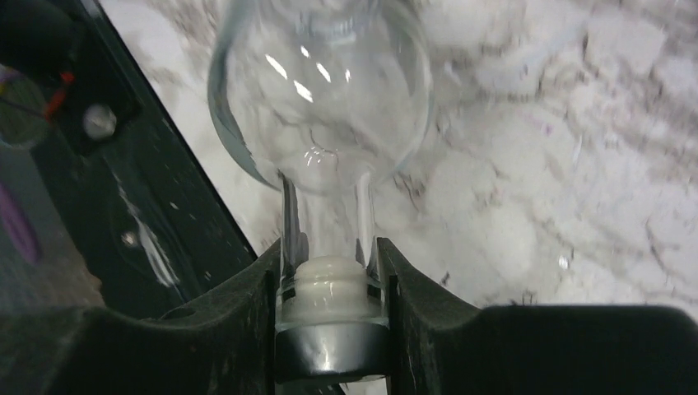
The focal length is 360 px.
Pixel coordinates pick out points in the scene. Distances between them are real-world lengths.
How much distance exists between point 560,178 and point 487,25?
0.344 feet

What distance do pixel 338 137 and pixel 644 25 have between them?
19.6 centimetres

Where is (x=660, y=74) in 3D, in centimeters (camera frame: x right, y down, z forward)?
(17.1, -6.9, 19.5)

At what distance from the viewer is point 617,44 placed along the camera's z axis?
0.202 meters

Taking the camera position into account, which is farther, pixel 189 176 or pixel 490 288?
pixel 189 176

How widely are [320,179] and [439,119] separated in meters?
0.121

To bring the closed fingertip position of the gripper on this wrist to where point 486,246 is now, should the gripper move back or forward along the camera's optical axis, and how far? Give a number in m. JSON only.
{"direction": "forward", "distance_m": 0.060}

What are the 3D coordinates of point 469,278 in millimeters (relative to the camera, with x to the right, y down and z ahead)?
(70, 46, 210)

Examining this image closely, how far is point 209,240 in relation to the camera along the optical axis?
0.258m

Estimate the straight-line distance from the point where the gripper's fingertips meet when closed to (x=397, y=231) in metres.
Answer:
0.082

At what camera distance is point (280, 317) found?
9.9 cm

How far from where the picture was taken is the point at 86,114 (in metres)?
0.297

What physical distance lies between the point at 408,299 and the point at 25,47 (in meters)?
0.353

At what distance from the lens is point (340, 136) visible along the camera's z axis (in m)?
0.139

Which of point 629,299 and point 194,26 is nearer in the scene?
point 629,299

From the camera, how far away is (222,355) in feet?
0.202

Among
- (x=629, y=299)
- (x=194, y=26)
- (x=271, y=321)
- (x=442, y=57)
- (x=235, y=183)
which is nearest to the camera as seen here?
(x=271, y=321)

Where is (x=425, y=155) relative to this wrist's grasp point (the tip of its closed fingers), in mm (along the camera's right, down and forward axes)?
(52, -47, 75)

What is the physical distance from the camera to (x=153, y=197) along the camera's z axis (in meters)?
0.274

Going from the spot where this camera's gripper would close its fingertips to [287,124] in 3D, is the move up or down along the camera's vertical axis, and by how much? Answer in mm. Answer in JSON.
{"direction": "up", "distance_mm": 48}

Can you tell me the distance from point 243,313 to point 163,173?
9.42 inches

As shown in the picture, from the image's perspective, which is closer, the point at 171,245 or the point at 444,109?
the point at 444,109

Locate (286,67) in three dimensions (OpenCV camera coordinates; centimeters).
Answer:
(-2.5, -5.1, 13.7)

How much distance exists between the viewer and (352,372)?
3.26 inches

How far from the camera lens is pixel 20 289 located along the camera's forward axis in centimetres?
29.8

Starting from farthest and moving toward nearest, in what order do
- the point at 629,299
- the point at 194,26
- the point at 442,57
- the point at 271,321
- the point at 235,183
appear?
the point at 194,26 > the point at 235,183 > the point at 442,57 > the point at 629,299 > the point at 271,321

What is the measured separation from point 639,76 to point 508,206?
10.1 cm
